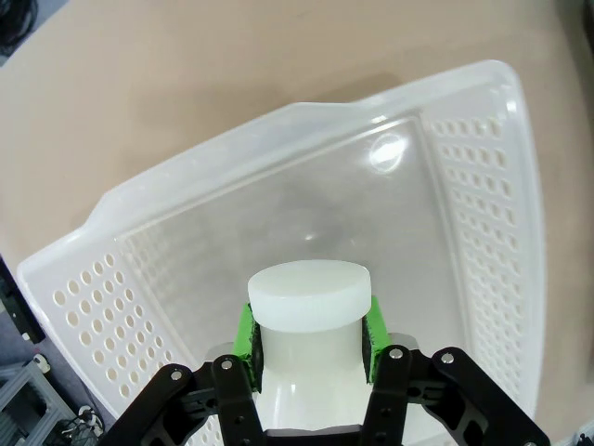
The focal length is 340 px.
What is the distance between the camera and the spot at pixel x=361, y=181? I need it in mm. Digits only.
169
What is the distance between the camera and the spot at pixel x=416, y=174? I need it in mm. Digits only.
166
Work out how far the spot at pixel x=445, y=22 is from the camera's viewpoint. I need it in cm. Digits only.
14.3
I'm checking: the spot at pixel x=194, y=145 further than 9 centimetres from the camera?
Yes
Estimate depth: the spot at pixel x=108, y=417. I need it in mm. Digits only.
1390
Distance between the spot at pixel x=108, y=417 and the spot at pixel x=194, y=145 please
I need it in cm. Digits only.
186.6
